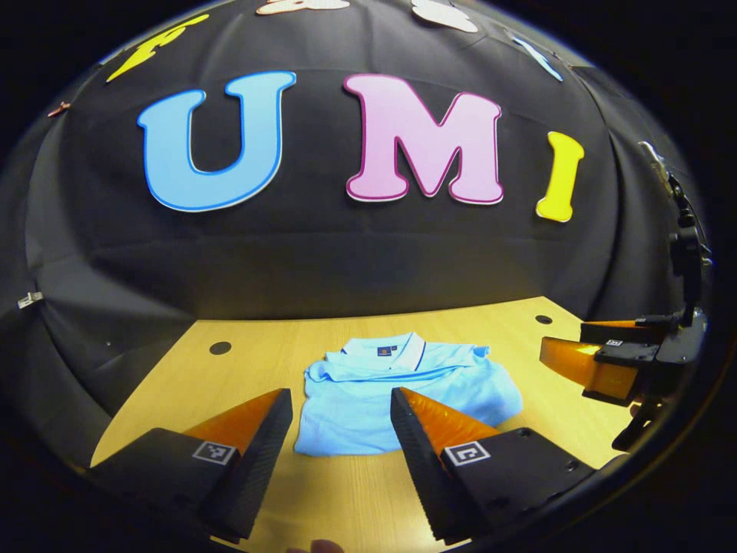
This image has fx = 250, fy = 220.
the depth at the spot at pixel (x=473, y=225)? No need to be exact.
about 51 cm

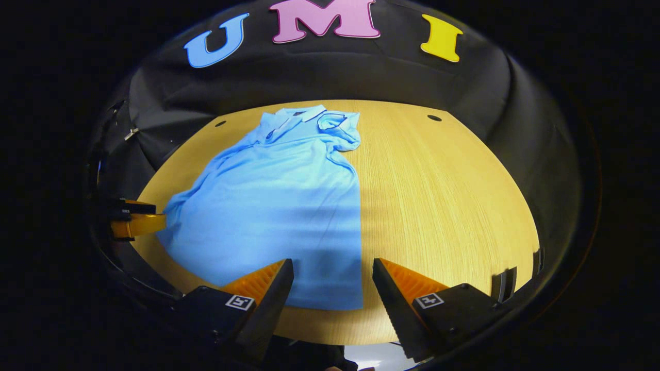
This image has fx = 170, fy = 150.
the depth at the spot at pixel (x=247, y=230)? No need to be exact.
about 19 cm

